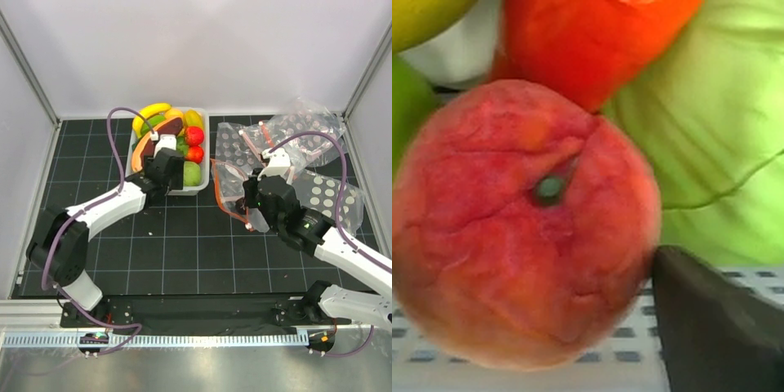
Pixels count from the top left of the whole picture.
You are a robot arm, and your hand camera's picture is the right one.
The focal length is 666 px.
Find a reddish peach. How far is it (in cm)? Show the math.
Pixel: (521, 225)
Opposite edges: (456, 352), (579, 107)
Size in the image = sqrt((579 - 456)^2 + (352 - 107)^2) = 274 px
Actual size ≈ 5.7 cm
Depth = focal length * actual size / size in the image = 666 * 5.7 / 274 = 13.9 cm
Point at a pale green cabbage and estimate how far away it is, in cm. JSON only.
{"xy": [774, 91], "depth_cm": 15.3}
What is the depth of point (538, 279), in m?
0.129
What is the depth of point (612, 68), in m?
0.154
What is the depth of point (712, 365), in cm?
10.3
